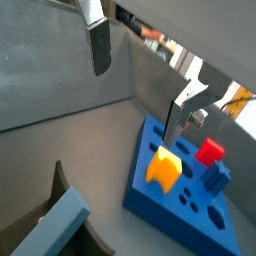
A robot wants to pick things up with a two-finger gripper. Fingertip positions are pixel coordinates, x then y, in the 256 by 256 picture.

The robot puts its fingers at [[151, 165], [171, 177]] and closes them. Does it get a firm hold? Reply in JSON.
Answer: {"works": false, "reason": "too_narrow"}

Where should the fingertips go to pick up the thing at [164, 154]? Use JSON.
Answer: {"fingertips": [[142, 160], [180, 182]]}

